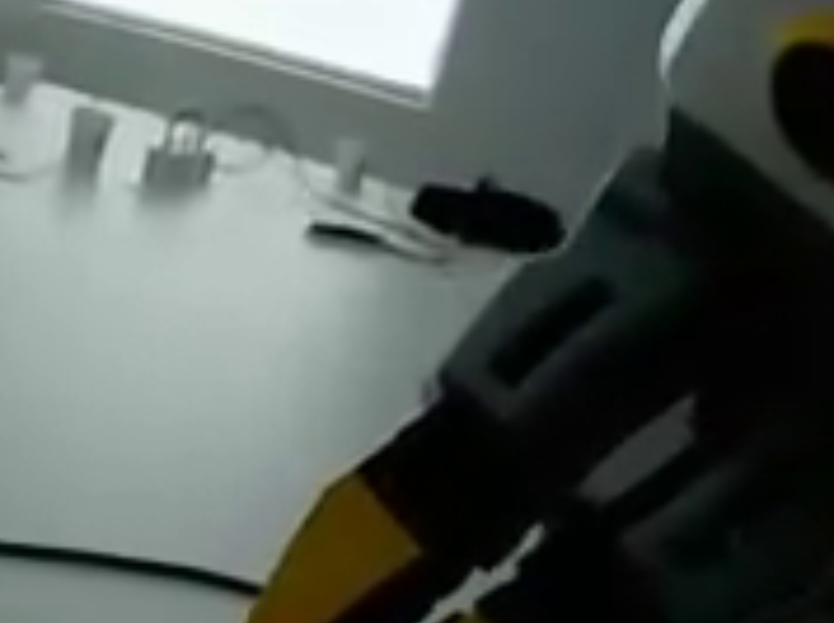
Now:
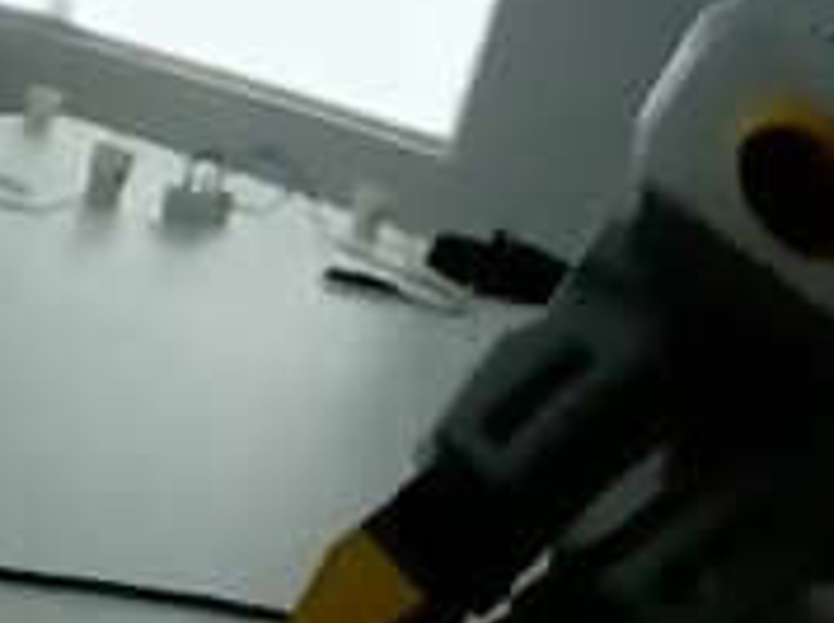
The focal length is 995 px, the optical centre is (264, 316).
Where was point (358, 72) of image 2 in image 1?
[335, 29]
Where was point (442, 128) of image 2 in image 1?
[423, 80]
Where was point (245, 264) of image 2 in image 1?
[229, 222]
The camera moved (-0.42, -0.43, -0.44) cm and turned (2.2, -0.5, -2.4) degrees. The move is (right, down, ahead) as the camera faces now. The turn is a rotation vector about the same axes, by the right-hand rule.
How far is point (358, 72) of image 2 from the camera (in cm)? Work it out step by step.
Same point in image 1: (335, 29)
Lens distortion: too large to triangulate
Estimated depth ≈ 253.6 cm
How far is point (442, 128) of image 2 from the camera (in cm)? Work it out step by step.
Same point in image 1: (423, 80)
Lens distortion: small
Without the rotation = (423, 80) rotated by (-2.2, 0.5, 2.4) degrees = (439, 127)
Shift in x = 439 − 442 = -3 px, too small to triangulate
Estimated depth ≈ 247.6 cm
